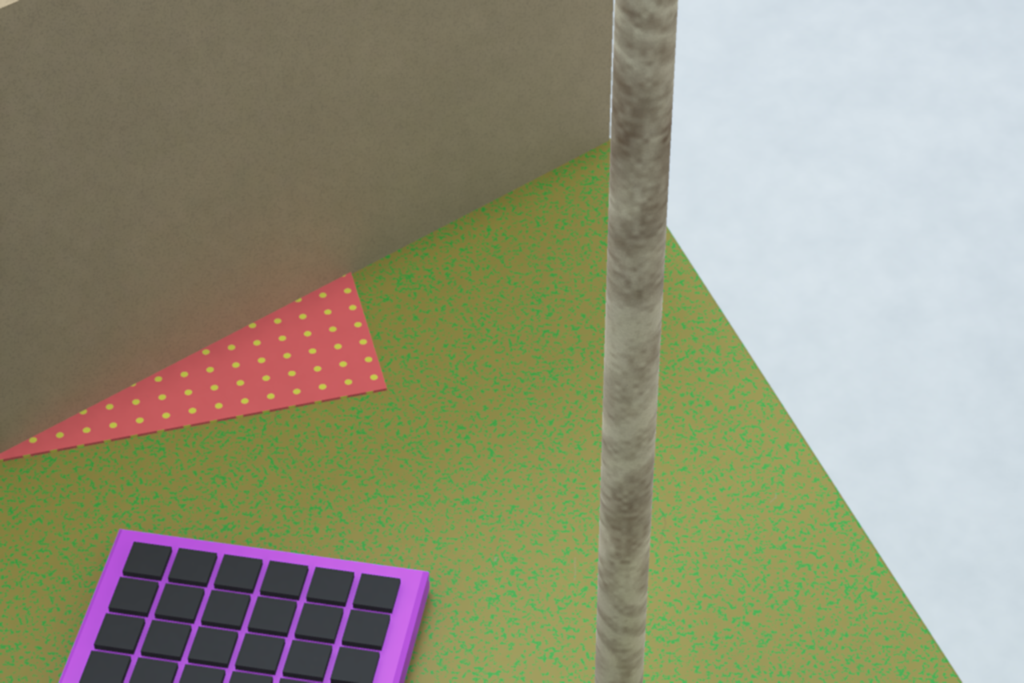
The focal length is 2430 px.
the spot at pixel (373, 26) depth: 104.3 centimetres
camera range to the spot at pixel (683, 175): 237.8 centimetres
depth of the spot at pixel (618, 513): 75.6 centimetres
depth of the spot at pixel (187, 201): 103.1 centimetres
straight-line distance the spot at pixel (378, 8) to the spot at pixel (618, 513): 35.5 centimetres
